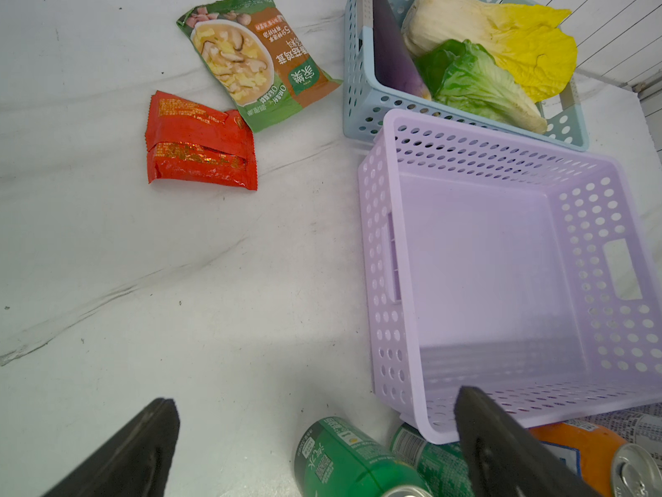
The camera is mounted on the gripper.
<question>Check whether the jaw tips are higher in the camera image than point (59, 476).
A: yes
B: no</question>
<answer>A</answer>
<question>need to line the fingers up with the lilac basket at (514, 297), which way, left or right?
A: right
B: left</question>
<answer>A</answer>
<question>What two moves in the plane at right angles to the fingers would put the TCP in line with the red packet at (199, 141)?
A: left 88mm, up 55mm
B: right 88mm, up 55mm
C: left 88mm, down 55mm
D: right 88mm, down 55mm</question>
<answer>A</answer>
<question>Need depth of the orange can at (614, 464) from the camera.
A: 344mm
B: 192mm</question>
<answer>B</answer>
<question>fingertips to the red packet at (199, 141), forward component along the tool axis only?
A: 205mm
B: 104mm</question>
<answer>A</answer>
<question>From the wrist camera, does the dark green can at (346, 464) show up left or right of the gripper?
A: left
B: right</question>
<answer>B</answer>
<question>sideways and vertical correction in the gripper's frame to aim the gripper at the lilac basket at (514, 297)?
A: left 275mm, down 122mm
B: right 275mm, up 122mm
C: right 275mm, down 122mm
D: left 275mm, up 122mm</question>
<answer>C</answer>
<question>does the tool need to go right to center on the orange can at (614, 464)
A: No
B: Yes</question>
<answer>B</answer>
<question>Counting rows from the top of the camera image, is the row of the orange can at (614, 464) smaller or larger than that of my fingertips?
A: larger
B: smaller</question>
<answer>A</answer>
